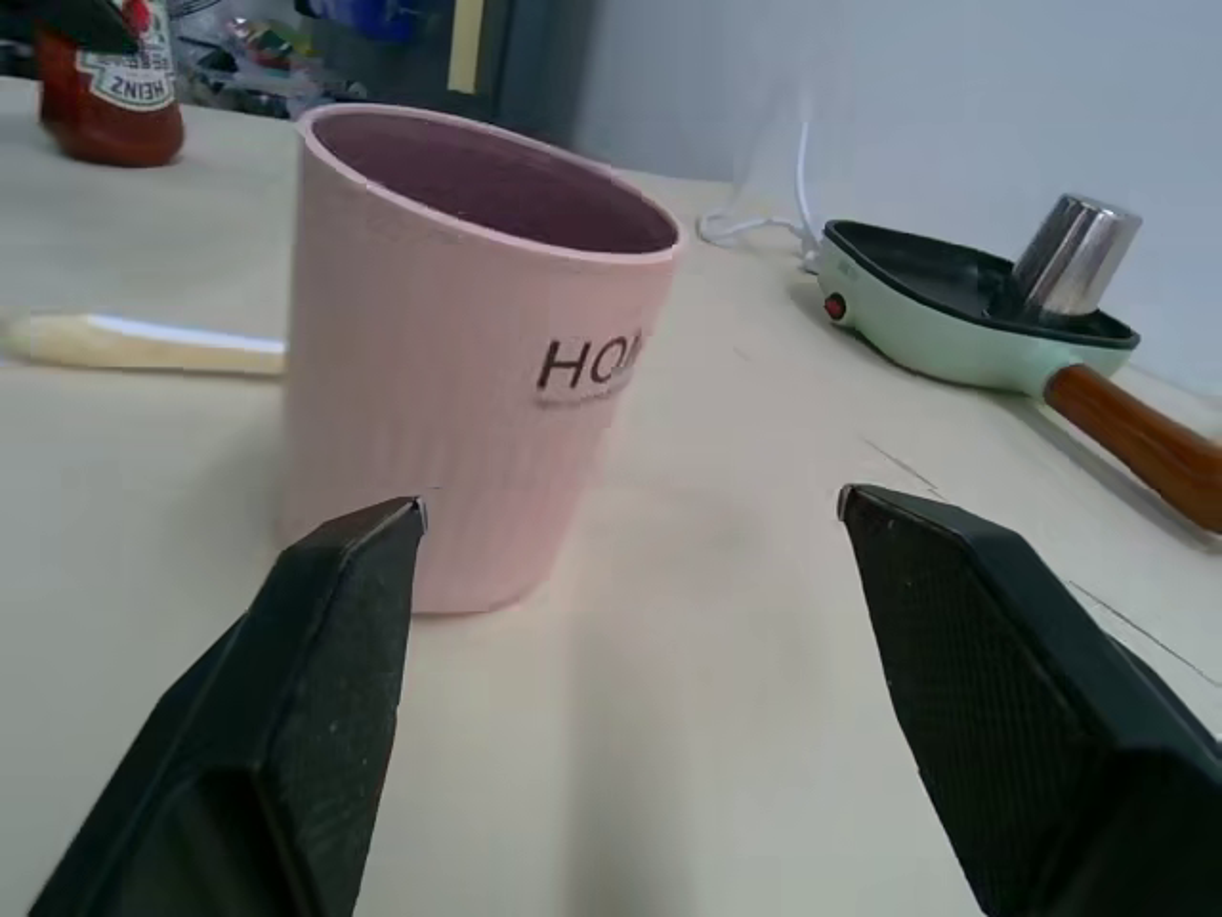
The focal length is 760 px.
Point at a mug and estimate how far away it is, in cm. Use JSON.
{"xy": [482, 276], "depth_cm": 13.5}
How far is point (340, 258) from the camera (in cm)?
14.0
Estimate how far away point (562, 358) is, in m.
0.150
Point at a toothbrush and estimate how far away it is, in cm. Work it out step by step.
Location: (100, 342)
Endpoints: (141, 368), (143, 321)
Size in pixels = √((143 − 141)² + (368 − 321)²) = 47 px
Physical size ≈ 1.6 cm
Distance = focal length × physical size ÷ size in pixels = 760 × 1.6 ÷ 47 = 25.9 cm
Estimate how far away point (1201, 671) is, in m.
0.248
